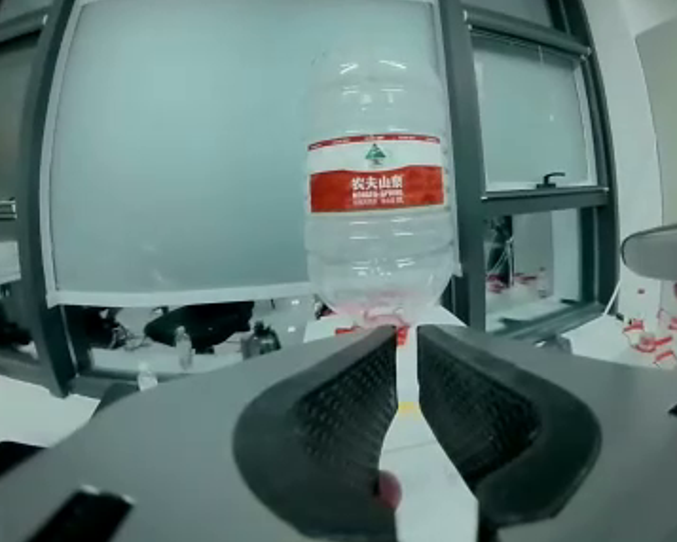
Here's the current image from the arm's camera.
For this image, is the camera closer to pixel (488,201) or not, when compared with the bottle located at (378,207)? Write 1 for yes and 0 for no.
0
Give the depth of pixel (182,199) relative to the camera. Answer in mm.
About 932 millimeters from the camera.
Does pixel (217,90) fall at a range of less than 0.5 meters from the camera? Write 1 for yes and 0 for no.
0
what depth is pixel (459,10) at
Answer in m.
Pixel (459,10) sits about 0.756 meters away.
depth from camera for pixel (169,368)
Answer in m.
Close to 1.199 meters.
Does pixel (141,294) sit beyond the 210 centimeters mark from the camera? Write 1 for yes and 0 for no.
0
